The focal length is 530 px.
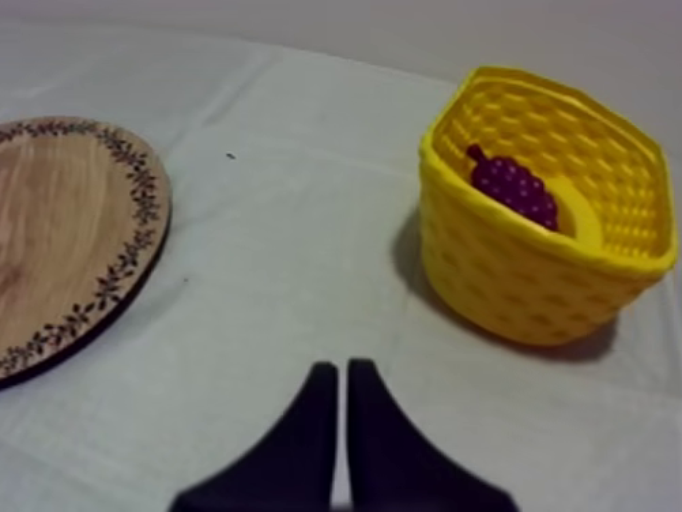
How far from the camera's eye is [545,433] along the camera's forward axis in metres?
0.295

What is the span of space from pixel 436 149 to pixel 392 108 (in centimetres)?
23.1

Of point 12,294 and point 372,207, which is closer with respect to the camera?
point 12,294

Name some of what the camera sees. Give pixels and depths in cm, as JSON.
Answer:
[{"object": "grapes", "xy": [516, 187], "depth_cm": 38.7}, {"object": "board", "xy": [15, 245], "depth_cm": 34.3}]

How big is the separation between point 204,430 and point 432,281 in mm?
177

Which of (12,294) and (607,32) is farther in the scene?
(607,32)

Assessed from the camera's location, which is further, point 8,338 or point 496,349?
point 496,349

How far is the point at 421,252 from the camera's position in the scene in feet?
1.292

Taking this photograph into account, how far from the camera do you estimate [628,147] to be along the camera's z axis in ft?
1.307

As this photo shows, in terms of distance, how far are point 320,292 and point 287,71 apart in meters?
0.325

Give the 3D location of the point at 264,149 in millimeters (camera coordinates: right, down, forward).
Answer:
(-68, -95, 462)

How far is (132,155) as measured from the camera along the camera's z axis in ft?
1.373

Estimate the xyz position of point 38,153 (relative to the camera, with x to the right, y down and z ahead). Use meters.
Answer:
(-0.276, -0.093, 0.419)

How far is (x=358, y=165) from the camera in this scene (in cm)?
46.1

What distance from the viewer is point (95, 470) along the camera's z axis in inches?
9.61

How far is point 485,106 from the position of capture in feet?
1.397

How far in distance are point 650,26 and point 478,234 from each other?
0.428m

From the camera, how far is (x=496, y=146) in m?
0.455
